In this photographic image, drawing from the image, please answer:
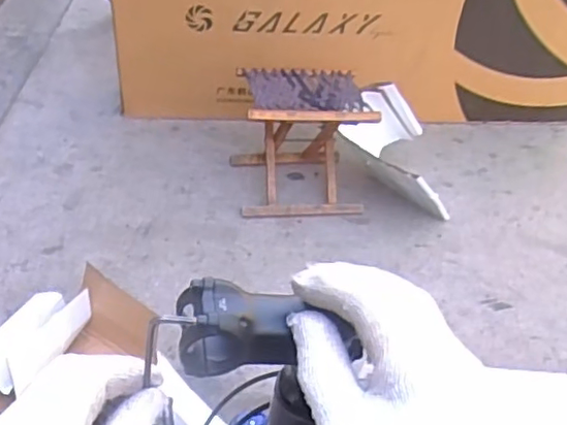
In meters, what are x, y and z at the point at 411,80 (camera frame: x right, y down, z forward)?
(0.360, -0.371, 1.767)

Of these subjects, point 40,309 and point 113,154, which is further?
point 113,154

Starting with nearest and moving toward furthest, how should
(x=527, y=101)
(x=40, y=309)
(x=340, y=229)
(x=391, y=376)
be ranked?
1. (x=391, y=376)
2. (x=40, y=309)
3. (x=340, y=229)
4. (x=527, y=101)

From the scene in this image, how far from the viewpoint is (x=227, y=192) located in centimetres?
153.8

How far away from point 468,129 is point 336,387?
1609 millimetres

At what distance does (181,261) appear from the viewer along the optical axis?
1.359 meters

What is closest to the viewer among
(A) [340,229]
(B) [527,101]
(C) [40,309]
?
(C) [40,309]

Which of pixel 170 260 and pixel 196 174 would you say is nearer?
pixel 170 260

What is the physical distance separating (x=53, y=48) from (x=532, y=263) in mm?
1555

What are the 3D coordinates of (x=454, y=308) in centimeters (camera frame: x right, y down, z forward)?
(36.4, 20.5, 133.4)

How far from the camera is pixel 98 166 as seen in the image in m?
1.577

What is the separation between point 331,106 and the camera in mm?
1416

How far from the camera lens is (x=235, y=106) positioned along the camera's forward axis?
173.1 centimetres

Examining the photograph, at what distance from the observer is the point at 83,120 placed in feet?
5.685

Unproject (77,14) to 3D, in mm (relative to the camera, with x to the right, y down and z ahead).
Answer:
(-728, -700, 2212)

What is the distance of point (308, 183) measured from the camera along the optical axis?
1622 mm

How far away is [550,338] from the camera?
128.5 centimetres

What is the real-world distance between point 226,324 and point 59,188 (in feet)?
4.197

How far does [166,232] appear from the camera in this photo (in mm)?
1418

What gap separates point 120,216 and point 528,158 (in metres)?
1.114

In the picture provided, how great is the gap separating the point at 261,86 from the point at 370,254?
17.68 inches

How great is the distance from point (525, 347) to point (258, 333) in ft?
3.501

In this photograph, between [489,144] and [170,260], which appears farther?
[489,144]
